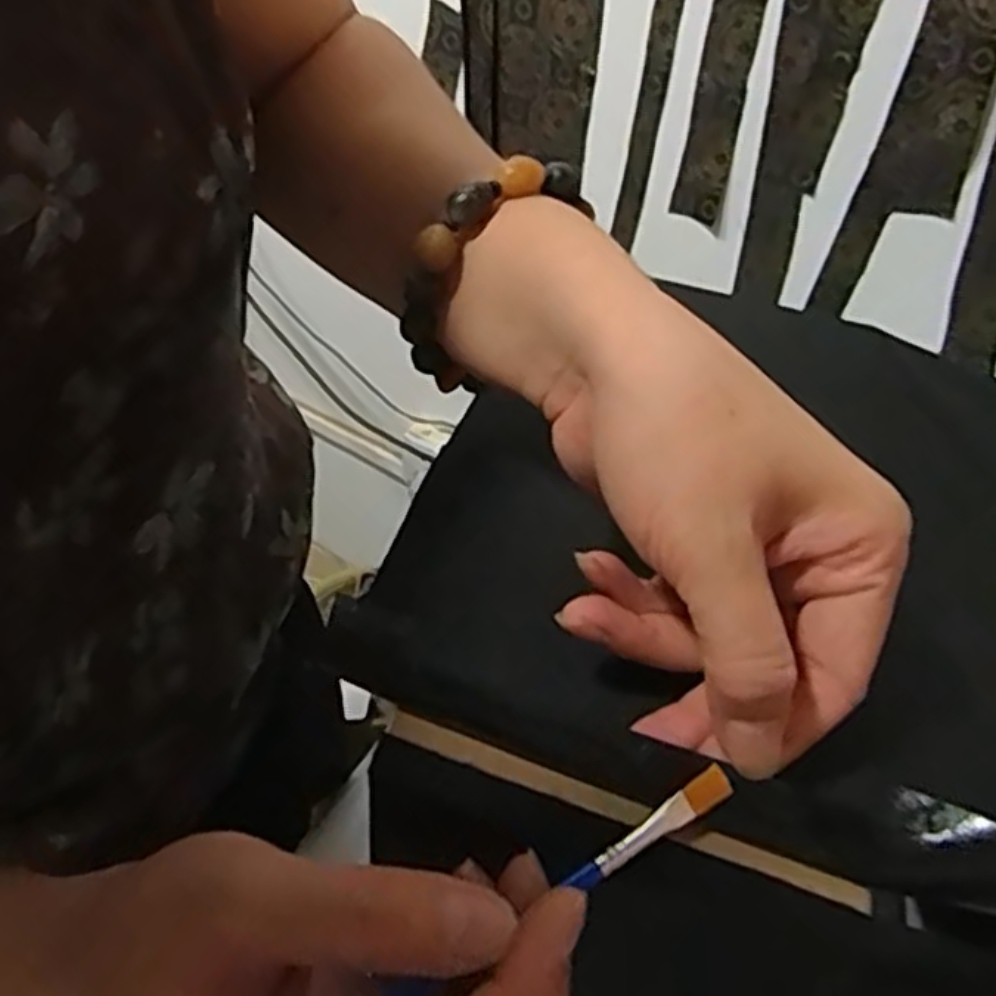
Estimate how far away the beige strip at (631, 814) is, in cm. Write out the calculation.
Edge pixels: (383, 720), (873, 909)
Real size ≈ 13.5 cm
Size in pixels = √((873 - 383)² + (909 - 720)²) = 525 px
Focal length ≈ 900 px
Depth = focal length × real size / size in pixels = 900 × 13.5 / 525 = 23.1 cm
